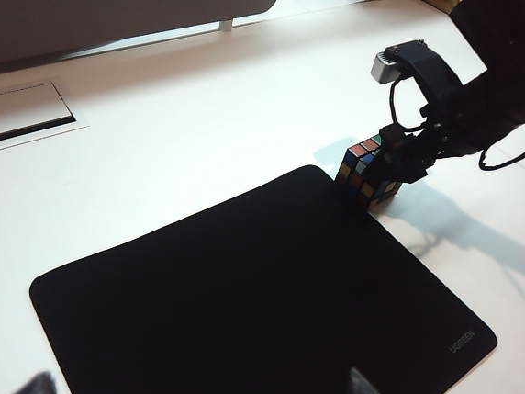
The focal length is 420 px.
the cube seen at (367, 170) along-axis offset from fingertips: 0.383 m.
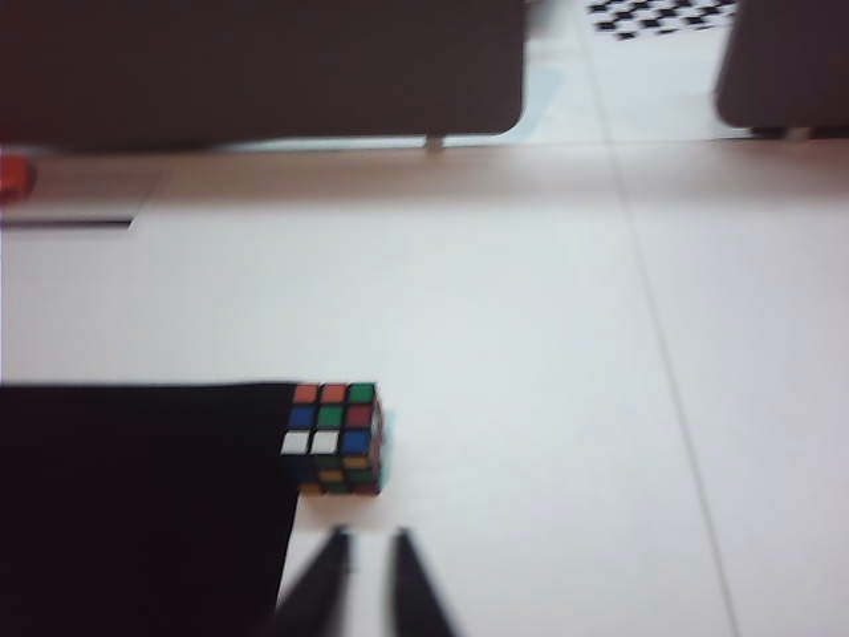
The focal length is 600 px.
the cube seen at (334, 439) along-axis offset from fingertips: 0.227 m.
